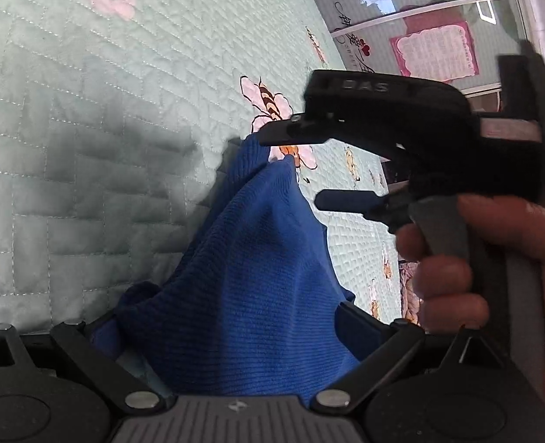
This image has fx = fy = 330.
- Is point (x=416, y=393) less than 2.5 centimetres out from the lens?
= no
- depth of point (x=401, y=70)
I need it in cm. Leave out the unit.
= 204.3
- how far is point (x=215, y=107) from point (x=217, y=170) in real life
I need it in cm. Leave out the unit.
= 5.6
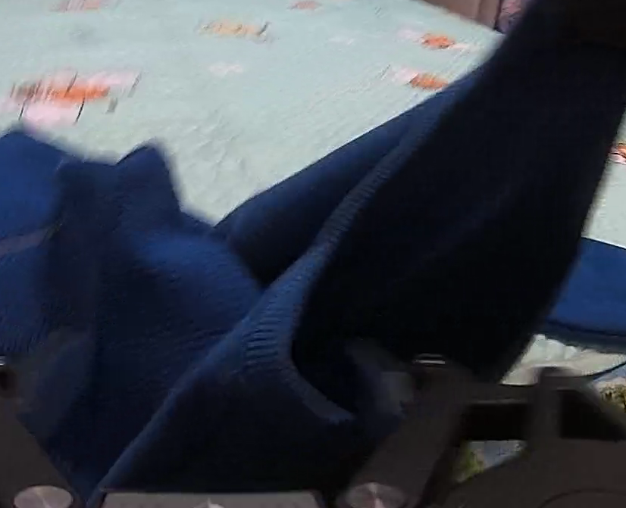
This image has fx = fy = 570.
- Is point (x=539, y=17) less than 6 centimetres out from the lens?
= no
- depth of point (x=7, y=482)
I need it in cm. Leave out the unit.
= 6.0
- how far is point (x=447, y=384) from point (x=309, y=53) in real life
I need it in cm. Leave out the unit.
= 81.9
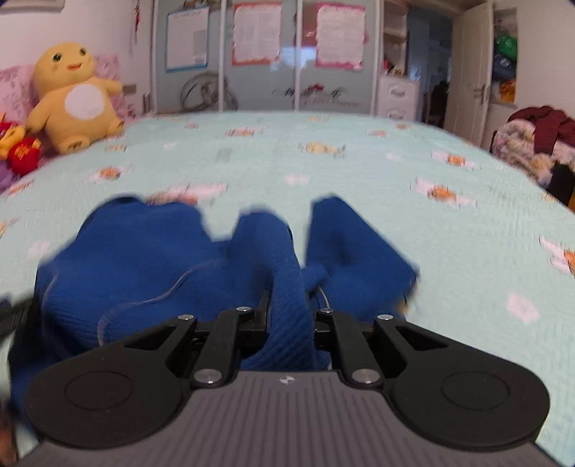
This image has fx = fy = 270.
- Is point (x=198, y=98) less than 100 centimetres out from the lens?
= no
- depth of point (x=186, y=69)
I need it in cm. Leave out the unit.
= 197.5
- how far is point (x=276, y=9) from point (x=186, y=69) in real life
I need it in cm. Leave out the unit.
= 96.4
